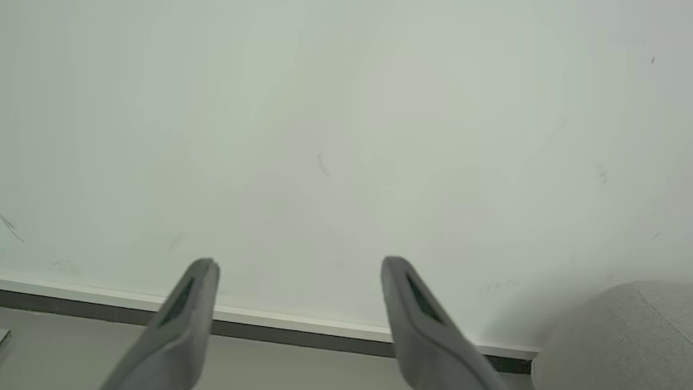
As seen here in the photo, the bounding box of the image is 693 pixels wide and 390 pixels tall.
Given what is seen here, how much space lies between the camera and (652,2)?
22.69 inches

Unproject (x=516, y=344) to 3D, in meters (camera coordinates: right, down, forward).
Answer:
(0.340, 0.301, 0.830)

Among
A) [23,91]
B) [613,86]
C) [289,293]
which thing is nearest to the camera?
[23,91]

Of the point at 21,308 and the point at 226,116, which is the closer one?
the point at 226,116

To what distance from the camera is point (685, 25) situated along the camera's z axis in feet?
1.948

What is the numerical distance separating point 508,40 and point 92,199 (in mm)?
635

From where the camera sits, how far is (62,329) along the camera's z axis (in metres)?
0.635

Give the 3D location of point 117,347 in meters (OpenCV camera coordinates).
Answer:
(-0.397, 0.264, 0.636)

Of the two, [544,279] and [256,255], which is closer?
[256,255]

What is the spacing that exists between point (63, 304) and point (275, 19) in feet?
1.976

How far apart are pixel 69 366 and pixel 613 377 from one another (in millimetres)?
803

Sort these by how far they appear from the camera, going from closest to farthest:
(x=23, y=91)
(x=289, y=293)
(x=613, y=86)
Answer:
(x=23, y=91)
(x=613, y=86)
(x=289, y=293)

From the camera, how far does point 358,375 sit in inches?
29.00

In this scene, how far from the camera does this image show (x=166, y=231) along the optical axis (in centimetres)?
62.8

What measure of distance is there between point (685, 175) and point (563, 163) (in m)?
0.207

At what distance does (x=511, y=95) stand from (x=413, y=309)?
583mm

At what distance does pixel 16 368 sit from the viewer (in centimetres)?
54.4

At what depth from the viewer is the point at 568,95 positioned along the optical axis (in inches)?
24.25

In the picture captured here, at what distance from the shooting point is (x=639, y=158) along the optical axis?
0.675 meters

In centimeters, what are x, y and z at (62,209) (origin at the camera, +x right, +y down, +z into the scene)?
(-44.9, 2.0, 58.7)

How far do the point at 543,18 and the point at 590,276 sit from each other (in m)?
0.464

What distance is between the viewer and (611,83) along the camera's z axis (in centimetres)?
61.6
